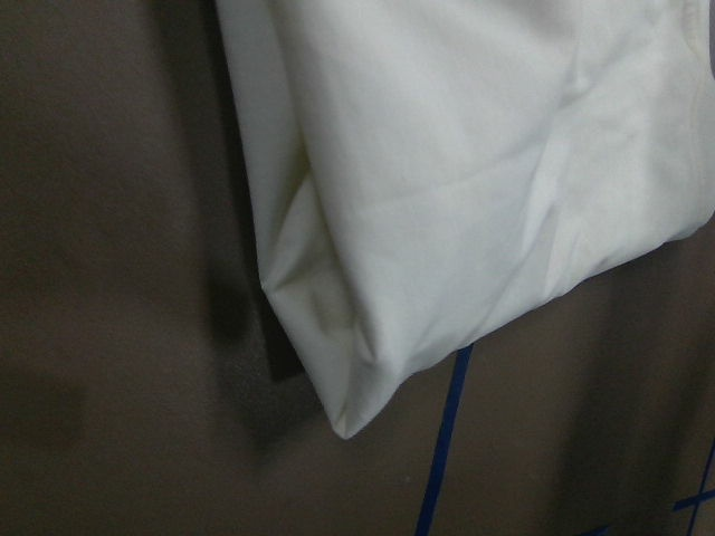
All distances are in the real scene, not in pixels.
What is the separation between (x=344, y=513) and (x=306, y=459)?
40 millimetres

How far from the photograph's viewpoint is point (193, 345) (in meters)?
0.188

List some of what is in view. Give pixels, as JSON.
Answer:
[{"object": "shirt", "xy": [482, 168]}]

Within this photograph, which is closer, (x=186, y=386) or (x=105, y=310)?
(x=105, y=310)

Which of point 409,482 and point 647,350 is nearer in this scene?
point 409,482

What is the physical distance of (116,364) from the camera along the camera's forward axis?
17.5 centimetres

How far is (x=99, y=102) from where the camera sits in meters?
0.158

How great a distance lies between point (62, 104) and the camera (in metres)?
0.153

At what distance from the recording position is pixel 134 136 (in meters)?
0.165

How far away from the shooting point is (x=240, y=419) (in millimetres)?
204

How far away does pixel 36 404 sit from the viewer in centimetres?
16.3

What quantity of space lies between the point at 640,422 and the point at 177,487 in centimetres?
36.3

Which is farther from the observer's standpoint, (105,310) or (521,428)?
(521,428)

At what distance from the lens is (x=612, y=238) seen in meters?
0.292

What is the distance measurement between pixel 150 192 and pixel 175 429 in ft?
0.282

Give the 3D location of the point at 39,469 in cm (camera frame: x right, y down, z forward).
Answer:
(-10.2, 6.4, 16.6)

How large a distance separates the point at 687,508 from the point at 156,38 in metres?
0.578

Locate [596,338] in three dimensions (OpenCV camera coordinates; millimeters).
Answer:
(159, 45, 348)
